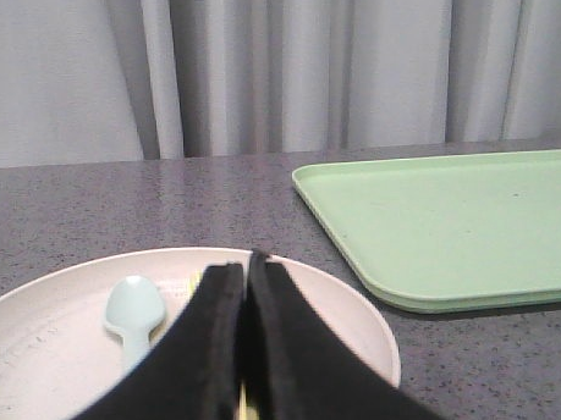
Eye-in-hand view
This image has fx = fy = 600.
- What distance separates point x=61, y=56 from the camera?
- About 23.4 in.
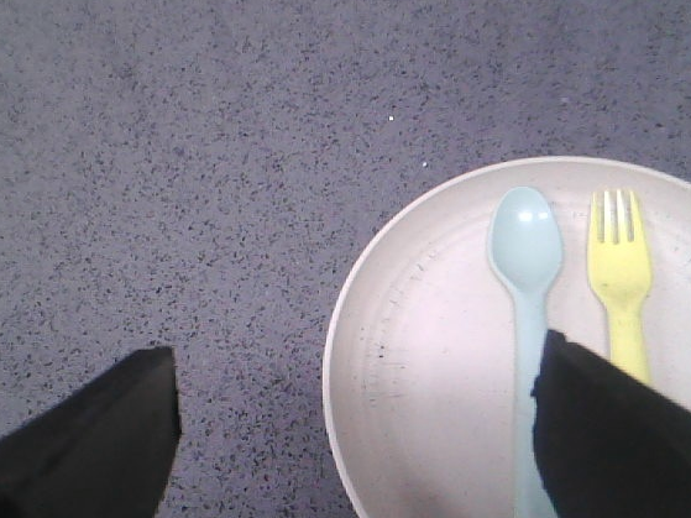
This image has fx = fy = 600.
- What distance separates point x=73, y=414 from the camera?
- About 3.3 in.
